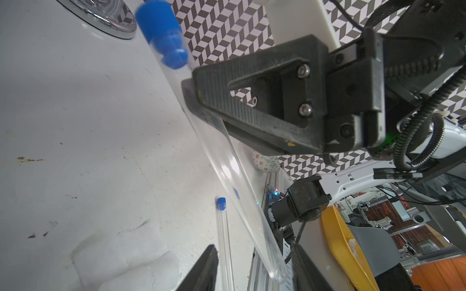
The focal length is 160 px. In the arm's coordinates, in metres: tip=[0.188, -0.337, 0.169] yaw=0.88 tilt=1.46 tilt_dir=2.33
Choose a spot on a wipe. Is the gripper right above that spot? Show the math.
Wipe: pixel (126, 260)
Spot straight below the gripper: below the image
Error right in the image ≈ -0.022 m
Error up in the image ≈ 0.030 m
Image right, in the arm's axes = (cos(yaw), sin(yaw)) = (cos(0.88), sin(0.88)) = (0.637, 0.771)
Image up, in the arm's axes = (-sin(yaw), cos(yaw)) = (-0.771, 0.637)
Move = error right × image right + error up × image up = -0.022 × (0.637, 0.771) + 0.030 × (-0.771, 0.637) = (-0.037, 0.002) m
Goal = tip + move = (0.188, -0.337) + (-0.037, 0.002) = (0.151, -0.335) m
Length of the move = √((-0.037)² + 0.002²) = 0.037 m
Lined up (within 0.02 m)? 0.037 ≥ 0.02, so no
